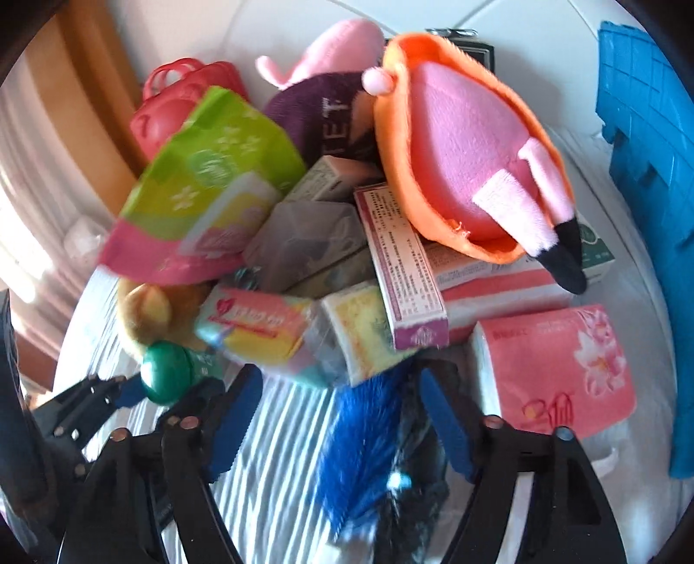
The spot at pixel (156, 295) sits 132 millimeters from the camera.
Looking at the spot at pixel (513, 198) and the spot at pixel (255, 145), the camera sits closer to the spot at pixel (513, 198).
The range from the camera to the spot at pixel (511, 159) is 84 millimeters.
Between the spot at pixel (351, 212) and the spot at pixel (534, 173), the one more in the foreground is the spot at pixel (534, 173).
From where the picture was taken, the spot at pixel (372, 166) is about 171 millimeters away.
The distance from the spot at pixel (156, 295) to the spot at pixel (534, 173) is 203 millimeters.
Measured in 3D, the distance from the spot at pixel (255, 145) to the spot at pixel (372, 166) is 86 millimeters.
